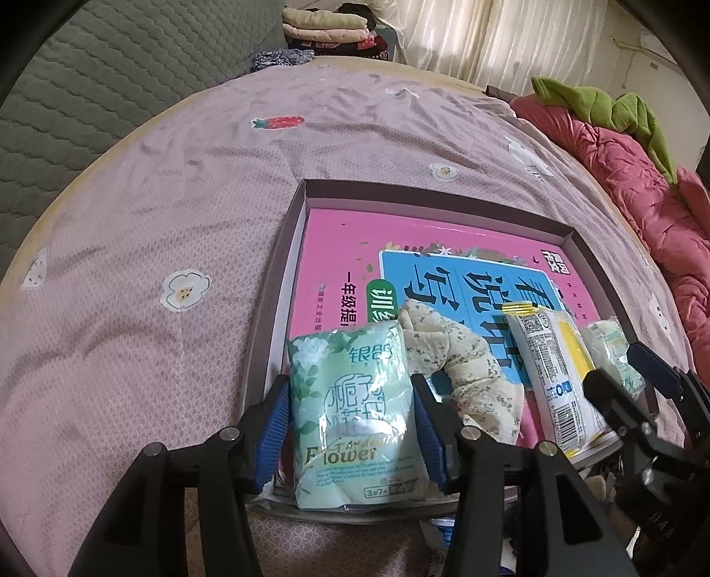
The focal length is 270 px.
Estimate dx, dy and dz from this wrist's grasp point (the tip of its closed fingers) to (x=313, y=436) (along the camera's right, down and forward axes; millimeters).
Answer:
(-14, 12, -39)

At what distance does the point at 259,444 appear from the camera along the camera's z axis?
0.232 ft

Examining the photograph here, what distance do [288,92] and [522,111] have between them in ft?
2.66

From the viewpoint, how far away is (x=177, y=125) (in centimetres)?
30.4

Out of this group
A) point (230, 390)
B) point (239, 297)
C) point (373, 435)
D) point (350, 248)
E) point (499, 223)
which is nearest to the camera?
point (373, 435)

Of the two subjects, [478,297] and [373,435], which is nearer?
[373,435]

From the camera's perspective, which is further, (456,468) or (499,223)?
(499,223)

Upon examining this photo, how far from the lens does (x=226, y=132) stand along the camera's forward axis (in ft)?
0.95

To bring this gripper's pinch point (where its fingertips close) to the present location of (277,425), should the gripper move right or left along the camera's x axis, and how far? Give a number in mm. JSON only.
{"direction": "left", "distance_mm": 26}

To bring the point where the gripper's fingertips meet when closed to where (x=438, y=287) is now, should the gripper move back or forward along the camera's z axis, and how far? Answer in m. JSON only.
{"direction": "forward", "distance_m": 0.056}

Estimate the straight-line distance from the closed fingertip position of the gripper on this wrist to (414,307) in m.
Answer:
0.05

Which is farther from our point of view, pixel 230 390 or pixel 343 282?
pixel 343 282

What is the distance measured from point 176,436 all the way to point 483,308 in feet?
0.69

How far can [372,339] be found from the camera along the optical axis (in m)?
0.11

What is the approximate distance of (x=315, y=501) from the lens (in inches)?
3.17

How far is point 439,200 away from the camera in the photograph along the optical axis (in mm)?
222

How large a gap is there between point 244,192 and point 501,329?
243mm

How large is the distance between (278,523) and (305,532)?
0.01 meters

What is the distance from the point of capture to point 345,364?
10.5 centimetres

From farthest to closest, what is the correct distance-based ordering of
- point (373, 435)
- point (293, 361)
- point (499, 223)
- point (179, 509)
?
point (499, 223), point (293, 361), point (373, 435), point (179, 509)

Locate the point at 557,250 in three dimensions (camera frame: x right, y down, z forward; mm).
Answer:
(231, -67, 238)

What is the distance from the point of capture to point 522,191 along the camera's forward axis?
281mm

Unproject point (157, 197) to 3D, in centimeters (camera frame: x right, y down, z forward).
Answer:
(-19.7, -11.4, 20.6)

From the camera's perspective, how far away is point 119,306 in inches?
5.59

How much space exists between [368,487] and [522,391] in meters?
0.09

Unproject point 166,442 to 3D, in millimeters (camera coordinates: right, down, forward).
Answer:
(-98, 70, 107)

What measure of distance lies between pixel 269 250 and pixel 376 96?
0.45 m
